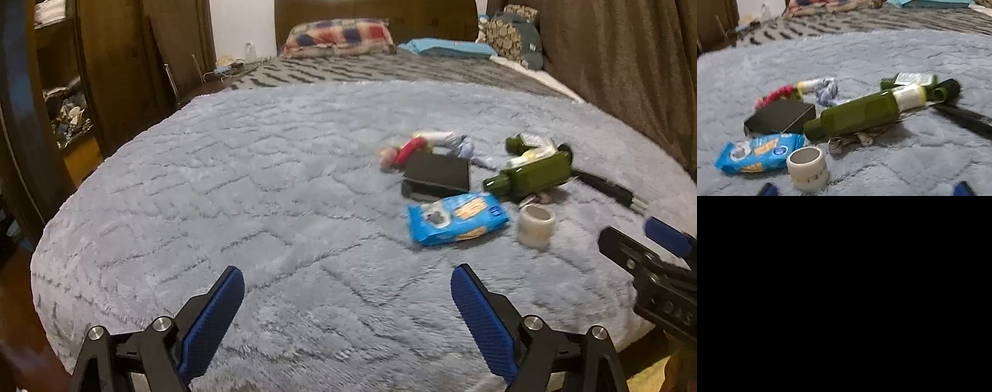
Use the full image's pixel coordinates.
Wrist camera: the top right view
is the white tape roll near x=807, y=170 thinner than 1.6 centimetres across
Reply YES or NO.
NO
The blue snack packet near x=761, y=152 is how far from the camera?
About 22.3 centimetres
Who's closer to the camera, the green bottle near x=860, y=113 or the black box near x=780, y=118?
The green bottle
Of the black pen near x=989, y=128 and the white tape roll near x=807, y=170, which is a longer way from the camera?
The black pen
